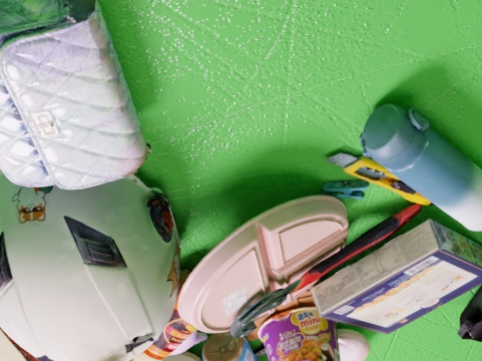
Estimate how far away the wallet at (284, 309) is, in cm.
122.6
